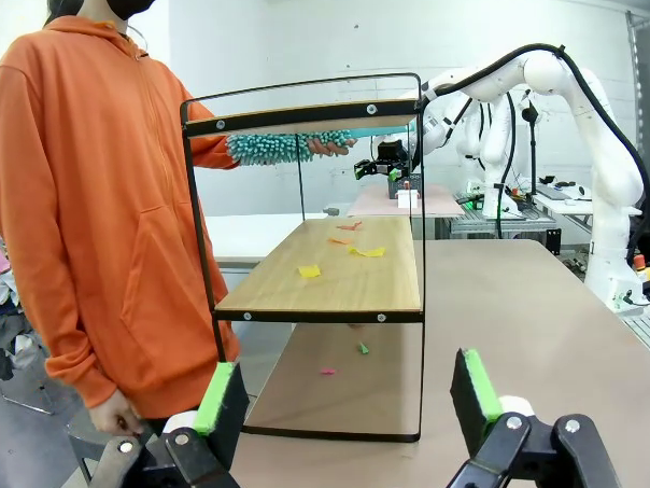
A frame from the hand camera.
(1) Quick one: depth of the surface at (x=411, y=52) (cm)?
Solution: 316 cm
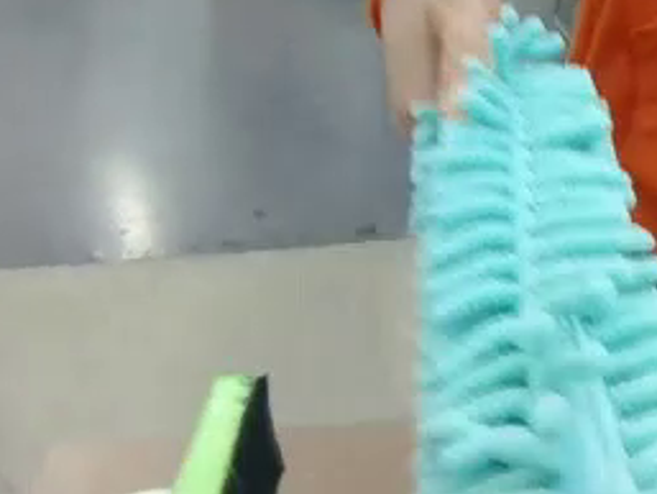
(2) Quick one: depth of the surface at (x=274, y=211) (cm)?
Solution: 207 cm
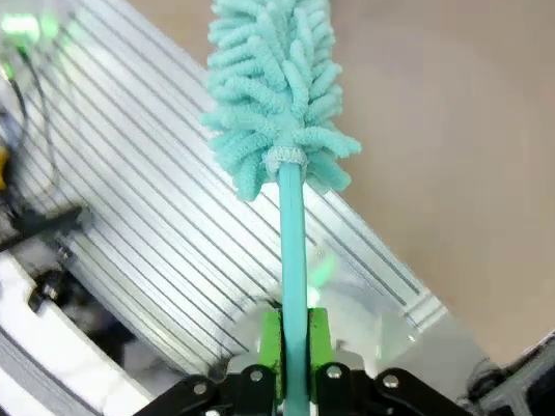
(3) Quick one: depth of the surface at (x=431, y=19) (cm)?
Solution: 32 cm
